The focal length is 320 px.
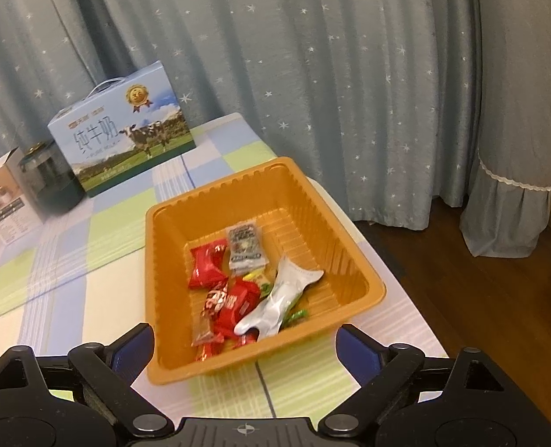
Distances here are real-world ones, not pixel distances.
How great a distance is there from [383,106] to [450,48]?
38.0 cm

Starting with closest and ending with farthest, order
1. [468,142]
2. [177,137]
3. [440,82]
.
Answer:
[177,137], [440,82], [468,142]

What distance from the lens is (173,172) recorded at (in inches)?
25.23

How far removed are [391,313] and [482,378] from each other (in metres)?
0.25

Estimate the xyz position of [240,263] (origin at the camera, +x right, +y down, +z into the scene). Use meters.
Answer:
(-0.041, 0.047, 0.379)

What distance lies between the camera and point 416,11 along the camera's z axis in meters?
0.80

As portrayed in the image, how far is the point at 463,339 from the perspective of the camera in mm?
977

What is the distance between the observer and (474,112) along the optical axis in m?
1.11

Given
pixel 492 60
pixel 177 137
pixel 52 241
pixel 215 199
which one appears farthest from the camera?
pixel 492 60

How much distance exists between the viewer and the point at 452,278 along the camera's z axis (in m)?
1.18

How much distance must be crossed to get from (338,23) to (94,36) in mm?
706

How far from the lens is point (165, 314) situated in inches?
12.16

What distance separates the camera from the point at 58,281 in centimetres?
46.5

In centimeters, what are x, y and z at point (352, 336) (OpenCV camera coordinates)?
(2.9, 4.1, 11.4)

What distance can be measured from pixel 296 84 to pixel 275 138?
18.5cm

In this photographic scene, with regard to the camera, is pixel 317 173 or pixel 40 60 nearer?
pixel 40 60

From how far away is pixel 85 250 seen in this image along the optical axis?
1.688ft

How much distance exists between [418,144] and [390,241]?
46.1cm

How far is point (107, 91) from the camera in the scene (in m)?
0.56

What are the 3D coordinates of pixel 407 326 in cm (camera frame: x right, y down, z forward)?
(13.2, 9.8, 29.5)

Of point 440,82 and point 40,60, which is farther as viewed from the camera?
point 440,82

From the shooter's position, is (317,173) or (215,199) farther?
(317,173)

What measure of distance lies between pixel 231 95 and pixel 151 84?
0.30 meters
